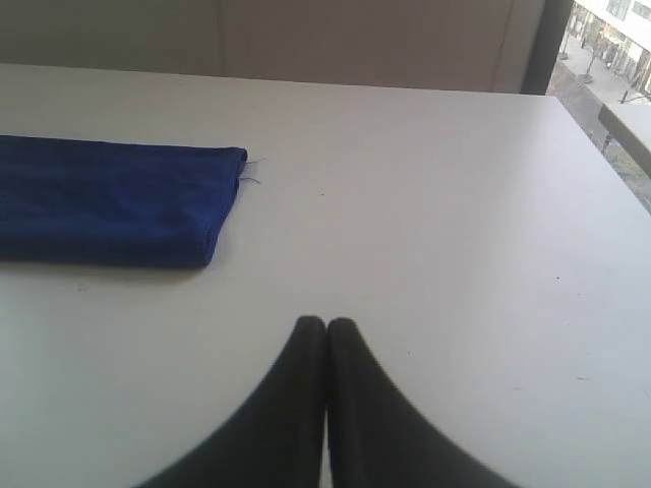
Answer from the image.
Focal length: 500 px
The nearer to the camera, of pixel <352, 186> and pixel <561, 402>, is pixel <561, 402>.
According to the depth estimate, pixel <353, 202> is 0.457 m from the camera.
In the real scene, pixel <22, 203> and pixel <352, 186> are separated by 0.284 m, point to point.
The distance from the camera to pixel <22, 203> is 0.420 m.
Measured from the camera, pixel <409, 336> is 0.330 m away.
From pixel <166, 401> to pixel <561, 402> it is 0.228 m.
